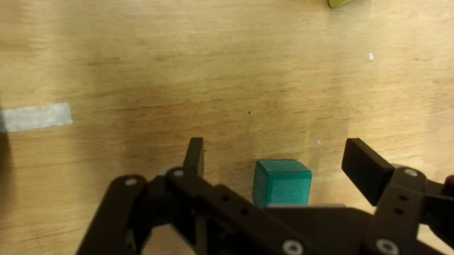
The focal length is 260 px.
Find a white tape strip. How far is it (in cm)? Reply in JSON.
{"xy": [37, 117], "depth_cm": 14.9}
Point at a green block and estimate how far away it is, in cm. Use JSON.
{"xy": [289, 187], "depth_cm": 17.5}
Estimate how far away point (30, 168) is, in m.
0.155
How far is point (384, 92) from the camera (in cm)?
20.3
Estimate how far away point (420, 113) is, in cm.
21.8
